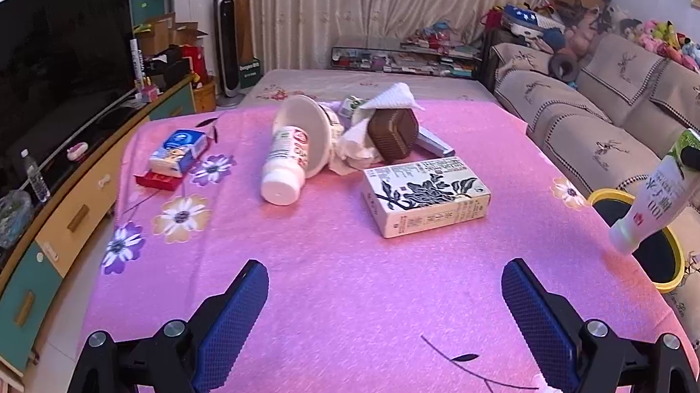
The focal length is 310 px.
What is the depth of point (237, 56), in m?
2.221
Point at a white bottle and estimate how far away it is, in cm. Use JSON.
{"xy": [284, 168], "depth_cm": 29.1}
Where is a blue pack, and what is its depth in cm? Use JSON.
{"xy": [177, 151], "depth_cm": 32.0}
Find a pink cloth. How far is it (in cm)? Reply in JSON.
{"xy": [364, 303], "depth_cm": 22.6}
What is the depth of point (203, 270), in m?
0.230
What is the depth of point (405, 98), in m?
0.352
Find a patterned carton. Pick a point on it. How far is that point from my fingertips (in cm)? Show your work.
Where the fingertips would meet: pixel (380, 262), depth ≈ 13.1 cm
Patterned carton: pixel (427, 198), depth ≈ 28.4 cm
Forward = object depth − fingertip depth = 28.4 − 13.1 = 15.3 cm
Right of the fingertips ≈ 4.3 cm
Down from the fingertips ≈ -2.0 cm
Distance = √(forward² + right² + down²) = √(15.3² + 4.3² + (-2.0)²) = 16.0 cm
